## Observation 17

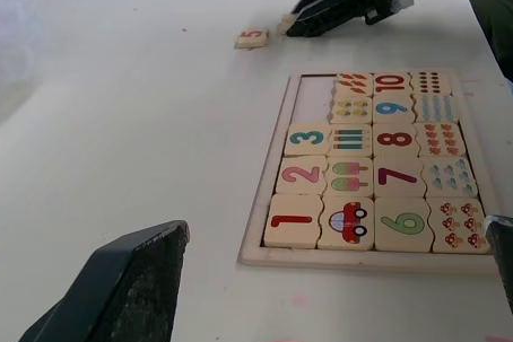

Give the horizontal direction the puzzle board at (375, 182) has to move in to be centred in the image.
left
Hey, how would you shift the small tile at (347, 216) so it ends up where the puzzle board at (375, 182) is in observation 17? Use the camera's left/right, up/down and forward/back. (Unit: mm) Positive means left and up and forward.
(-18, +18, +18)
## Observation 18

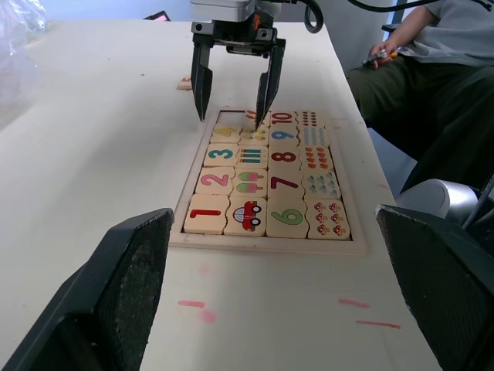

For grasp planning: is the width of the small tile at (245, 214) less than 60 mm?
yes
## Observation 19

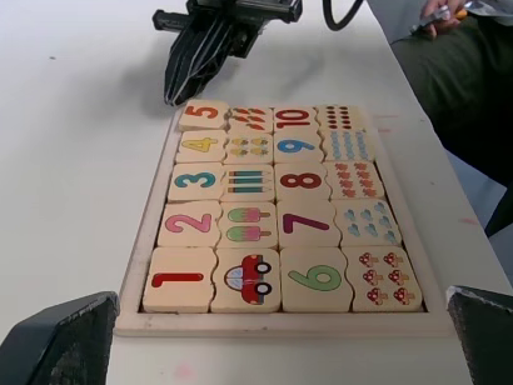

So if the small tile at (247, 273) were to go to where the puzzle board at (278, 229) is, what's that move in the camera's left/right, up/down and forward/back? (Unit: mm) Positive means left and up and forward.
(-15, +20, +22)
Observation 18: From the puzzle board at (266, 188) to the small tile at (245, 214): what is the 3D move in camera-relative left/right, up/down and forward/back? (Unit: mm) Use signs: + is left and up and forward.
(+16, -18, -20)
